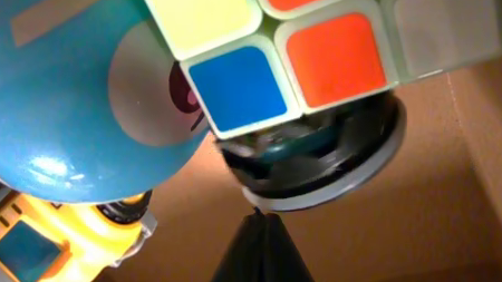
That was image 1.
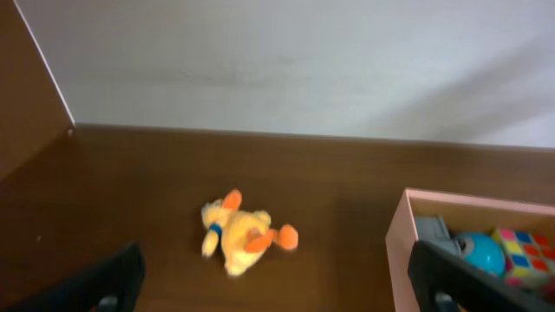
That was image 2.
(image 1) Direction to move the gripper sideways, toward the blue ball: left.
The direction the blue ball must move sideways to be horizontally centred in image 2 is left.
